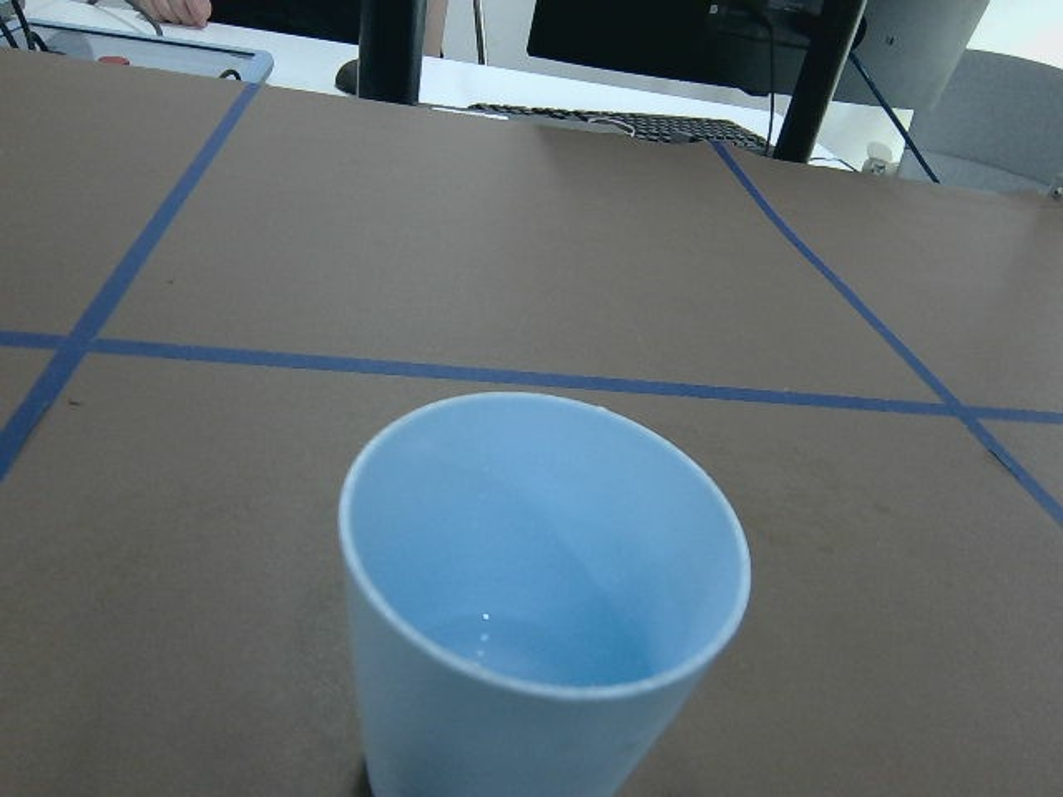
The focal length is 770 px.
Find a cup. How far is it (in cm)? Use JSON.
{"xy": [548, 563], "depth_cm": 19.1}
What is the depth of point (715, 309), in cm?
42.9
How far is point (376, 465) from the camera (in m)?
0.150
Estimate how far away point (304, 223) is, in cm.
42.4
